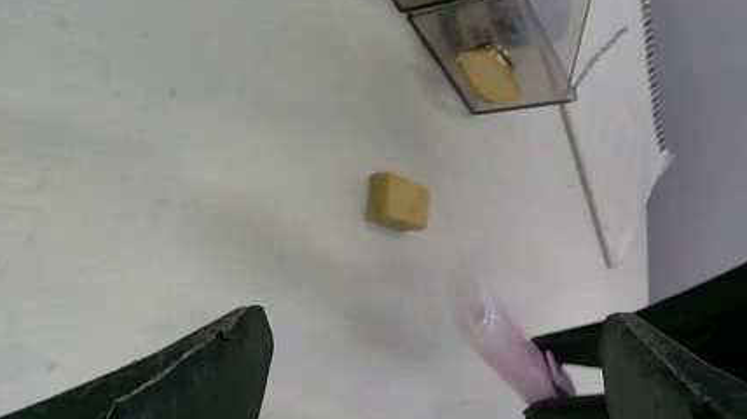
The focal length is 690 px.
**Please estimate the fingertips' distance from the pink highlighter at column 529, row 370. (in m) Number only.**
0.117

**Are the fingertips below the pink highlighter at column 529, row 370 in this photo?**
no

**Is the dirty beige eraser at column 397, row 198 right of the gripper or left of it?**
left

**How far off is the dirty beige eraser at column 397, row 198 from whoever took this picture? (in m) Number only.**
0.327

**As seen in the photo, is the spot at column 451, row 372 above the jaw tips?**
no

